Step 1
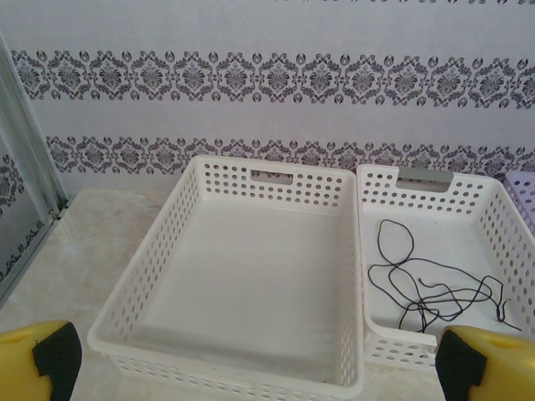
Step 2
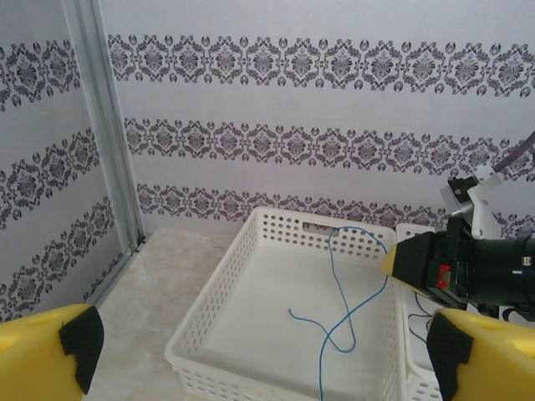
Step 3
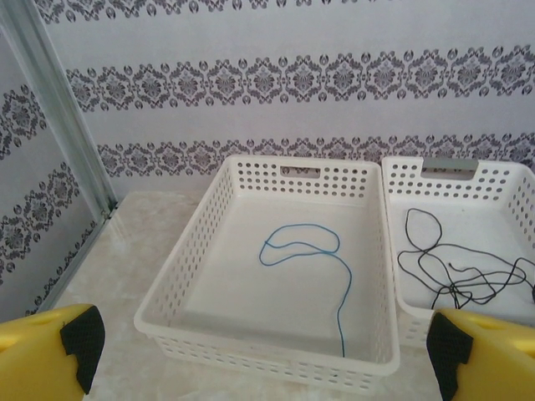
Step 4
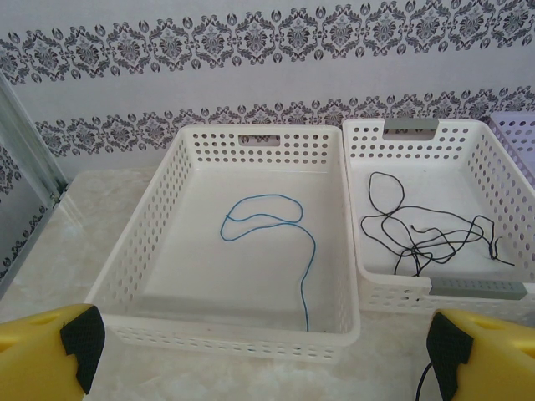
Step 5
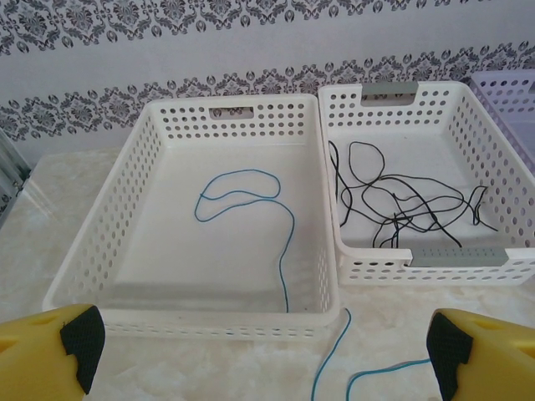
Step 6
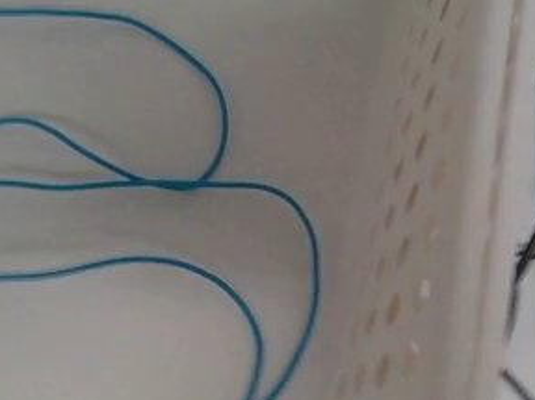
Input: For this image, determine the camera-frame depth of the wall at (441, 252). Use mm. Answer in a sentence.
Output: Looking through the camera, the wall at (441, 252) is about 154 mm away.
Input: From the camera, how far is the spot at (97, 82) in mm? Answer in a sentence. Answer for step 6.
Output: Along the camera's viewing axis, the spot at (97, 82) is 236 mm out.
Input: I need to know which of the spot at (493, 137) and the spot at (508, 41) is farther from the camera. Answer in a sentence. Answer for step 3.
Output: Checking the spot at (493, 137) against the spot at (508, 41), the farther from the camera turns out to be the spot at (493, 137).
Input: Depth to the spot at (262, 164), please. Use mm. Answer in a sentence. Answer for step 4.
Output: The estimated depth of the spot at (262, 164) from the camera is 554 mm.
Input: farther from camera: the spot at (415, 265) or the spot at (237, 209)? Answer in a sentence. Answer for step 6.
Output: Between the spot at (415, 265) and the spot at (237, 209), the object deeper in the scene is the spot at (237, 209).
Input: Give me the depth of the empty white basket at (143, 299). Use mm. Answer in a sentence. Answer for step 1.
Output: The empty white basket at (143, 299) is at a depth of 424 mm.
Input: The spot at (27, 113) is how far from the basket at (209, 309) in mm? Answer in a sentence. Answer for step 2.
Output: The real-world distance between the basket at (209, 309) and the spot at (27, 113) is approximately 358 mm.
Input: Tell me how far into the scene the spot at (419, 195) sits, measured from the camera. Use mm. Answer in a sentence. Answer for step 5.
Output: The estimated depth of the spot at (419, 195) from the camera is 431 mm.
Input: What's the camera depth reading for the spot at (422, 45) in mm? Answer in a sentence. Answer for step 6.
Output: The distance from the camera to the spot at (422, 45) is 222 mm.
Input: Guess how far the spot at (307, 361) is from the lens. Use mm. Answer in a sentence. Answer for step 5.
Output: The spot at (307, 361) has a depth from the camera of 311 mm.
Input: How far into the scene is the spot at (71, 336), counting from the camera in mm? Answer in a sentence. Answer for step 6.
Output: The z-distance from the camera to the spot at (71, 336) is 205 mm.
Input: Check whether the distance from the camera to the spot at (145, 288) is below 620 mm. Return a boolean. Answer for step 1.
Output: true
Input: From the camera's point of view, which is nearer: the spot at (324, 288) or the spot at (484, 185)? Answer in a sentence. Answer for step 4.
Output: Weighing the spot at (324, 288) against the spot at (484, 185) for camera distance, the nearer is the spot at (324, 288).
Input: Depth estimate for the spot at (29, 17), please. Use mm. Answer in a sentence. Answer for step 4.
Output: The spot at (29, 17) is at a depth of 429 mm.
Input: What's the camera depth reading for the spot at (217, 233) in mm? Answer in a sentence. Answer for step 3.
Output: Looking through the camera, the spot at (217, 233) is about 523 mm away.
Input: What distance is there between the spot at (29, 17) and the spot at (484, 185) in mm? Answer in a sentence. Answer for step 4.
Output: Between the spot at (29, 17) and the spot at (484, 185), the distance is 665 mm.
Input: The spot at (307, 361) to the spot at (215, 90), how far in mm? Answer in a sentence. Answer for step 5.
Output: Between the spot at (307, 361) and the spot at (215, 90), the distance is 395 mm.
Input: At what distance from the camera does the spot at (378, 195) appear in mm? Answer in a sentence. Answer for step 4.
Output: The range from the camera to the spot at (378, 195) is 499 mm.
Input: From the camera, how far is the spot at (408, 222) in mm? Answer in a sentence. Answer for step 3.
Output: The spot at (408, 222) appears at a camera distance of 522 mm.
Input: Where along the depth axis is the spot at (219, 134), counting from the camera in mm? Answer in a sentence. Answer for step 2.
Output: The depth of the spot at (219, 134) is 579 mm.
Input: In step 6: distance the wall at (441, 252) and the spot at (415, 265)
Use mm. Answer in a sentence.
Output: The estimated distance from the spot at (415, 265) to the wall at (441, 252) is 13 mm.
